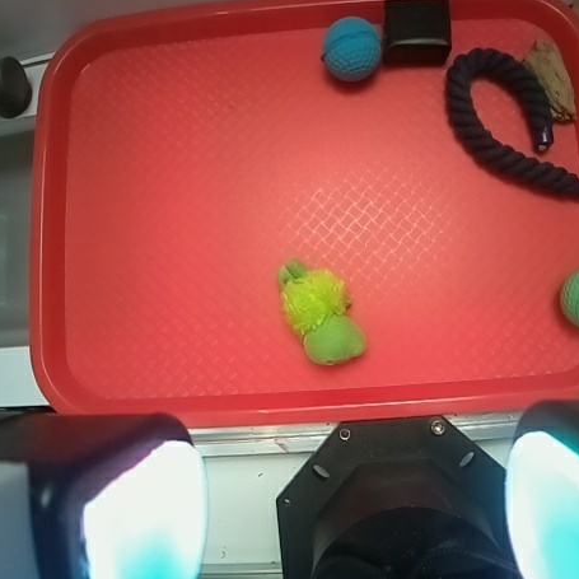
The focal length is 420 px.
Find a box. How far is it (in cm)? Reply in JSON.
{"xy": [415, 33], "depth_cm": 29.4}
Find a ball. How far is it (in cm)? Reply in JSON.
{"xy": [353, 48], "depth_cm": 28.6}
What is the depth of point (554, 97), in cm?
29.1
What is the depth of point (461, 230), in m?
0.29
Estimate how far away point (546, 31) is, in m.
0.31
